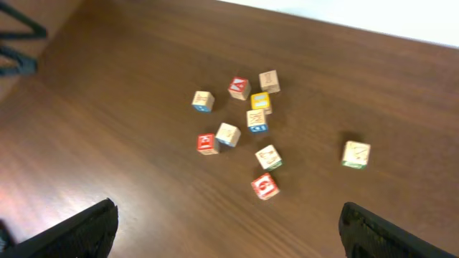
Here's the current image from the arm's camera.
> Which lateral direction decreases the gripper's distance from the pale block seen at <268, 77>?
Right
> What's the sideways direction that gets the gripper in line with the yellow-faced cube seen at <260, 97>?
Right
